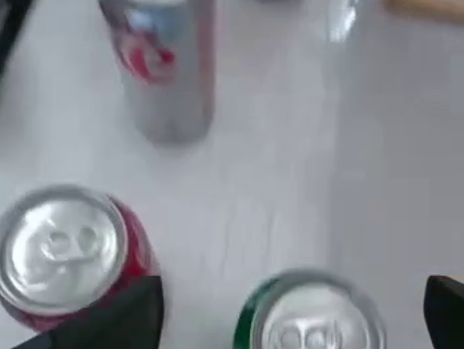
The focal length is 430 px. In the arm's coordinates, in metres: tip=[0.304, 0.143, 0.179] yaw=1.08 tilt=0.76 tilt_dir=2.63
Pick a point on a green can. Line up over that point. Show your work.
Green can: at (309, 347)
Going straight down, the gripper lands at: (280, 340)
Error right in the image ~ 0.011 m
Error up in the image ~ -0.003 m
Image right, in the arm's axes = (cos(yaw), sin(yaw)) = (cos(1.08), sin(1.08)) = (0.471, 0.882)
Image up, in the arm's axes = (-sin(yaw), cos(yaw)) = (-0.882, 0.471)
Move = error right * image right + error up * image up = 0.011 * (0.471, 0.882) + (-0.003) * (-0.882, 0.471) = (0.008, 0.008) m
Target = tip + move = (0.304, 0.143) + (0.008, 0.008) = (0.312, 0.151) m
Distance to move = sqrt(0.008**2 + 0.008**2) = 0.011 m
Lined up before the move (within 0.02 m)? 0.011 < 0.02, so yes
